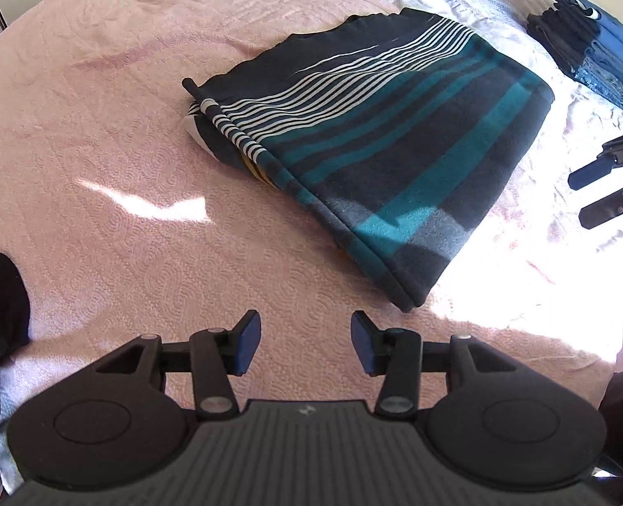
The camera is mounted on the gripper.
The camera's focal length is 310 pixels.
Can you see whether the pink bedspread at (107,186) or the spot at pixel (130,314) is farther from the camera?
the pink bedspread at (107,186)
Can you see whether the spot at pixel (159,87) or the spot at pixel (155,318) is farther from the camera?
the spot at pixel (159,87)
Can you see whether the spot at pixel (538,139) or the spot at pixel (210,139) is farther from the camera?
the spot at pixel (538,139)
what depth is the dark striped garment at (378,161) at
about 260 mm
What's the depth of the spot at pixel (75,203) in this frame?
about 252 mm
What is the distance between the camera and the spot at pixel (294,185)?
about 244 mm
